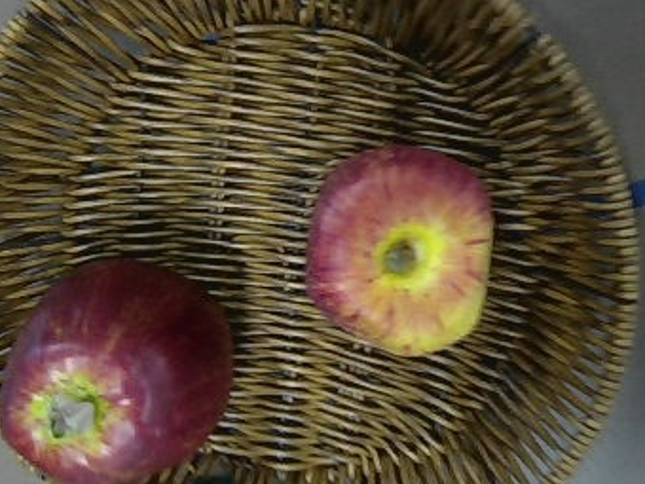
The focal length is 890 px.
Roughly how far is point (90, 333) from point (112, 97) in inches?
3.71

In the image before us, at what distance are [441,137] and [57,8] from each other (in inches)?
5.77

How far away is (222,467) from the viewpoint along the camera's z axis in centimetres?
37.8

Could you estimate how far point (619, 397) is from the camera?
35.9 cm

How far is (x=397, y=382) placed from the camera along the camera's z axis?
1.193 feet

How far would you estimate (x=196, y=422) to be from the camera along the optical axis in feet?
1.07

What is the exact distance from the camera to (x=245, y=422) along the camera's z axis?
1.217 ft

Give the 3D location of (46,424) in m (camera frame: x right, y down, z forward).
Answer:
(-0.091, 0.060, 0.309)

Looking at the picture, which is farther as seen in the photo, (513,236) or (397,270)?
(513,236)

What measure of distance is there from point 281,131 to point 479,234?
0.10 metres

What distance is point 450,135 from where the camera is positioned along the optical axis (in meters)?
0.34

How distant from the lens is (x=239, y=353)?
14.58 inches

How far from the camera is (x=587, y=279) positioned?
0.32m

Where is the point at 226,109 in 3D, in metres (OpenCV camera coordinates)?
(-0.037, -0.051, 0.348)

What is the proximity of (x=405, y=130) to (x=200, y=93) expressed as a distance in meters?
0.08

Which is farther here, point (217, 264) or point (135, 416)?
point (217, 264)

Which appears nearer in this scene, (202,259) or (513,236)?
(513,236)

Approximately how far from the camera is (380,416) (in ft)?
1.21

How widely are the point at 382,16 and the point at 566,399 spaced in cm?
15.9

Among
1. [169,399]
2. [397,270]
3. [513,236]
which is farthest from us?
[513,236]

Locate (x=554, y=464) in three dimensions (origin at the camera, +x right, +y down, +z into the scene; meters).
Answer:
(0.087, 0.084, 0.328)

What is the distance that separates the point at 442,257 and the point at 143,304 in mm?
107

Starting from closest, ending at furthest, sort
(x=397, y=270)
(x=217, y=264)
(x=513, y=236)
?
1. (x=397, y=270)
2. (x=513, y=236)
3. (x=217, y=264)
